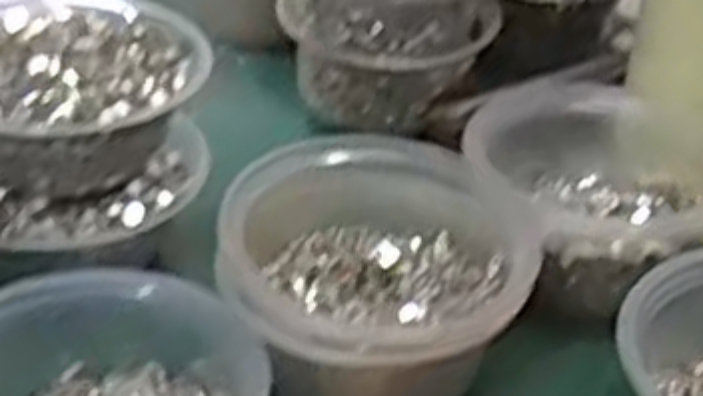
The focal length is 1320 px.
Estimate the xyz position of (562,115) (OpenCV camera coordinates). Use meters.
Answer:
(0.094, -0.037, 0.585)

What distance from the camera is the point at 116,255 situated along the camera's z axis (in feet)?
1.78

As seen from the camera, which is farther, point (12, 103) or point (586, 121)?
point (586, 121)

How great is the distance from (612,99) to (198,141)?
0.611 feet

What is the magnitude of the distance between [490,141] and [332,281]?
3.83 inches

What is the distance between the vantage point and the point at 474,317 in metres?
0.46

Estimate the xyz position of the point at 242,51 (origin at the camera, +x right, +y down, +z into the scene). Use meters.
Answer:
(-0.060, -0.081, 0.736)

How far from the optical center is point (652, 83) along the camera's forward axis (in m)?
0.61

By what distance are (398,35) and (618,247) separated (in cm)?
15.4

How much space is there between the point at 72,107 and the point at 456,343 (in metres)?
0.17

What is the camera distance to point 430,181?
1.724 feet

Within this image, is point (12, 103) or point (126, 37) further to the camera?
point (126, 37)

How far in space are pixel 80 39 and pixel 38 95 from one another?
2.00 inches

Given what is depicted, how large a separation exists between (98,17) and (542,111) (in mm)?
195

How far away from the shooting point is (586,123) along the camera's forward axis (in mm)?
594

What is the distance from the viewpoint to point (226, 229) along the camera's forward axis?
0.47 m

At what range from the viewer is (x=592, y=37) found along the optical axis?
0.75 metres

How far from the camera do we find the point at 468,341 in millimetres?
459

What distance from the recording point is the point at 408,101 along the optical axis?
0.66 m

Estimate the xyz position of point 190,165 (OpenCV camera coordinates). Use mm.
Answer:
(-69, -14, 573)
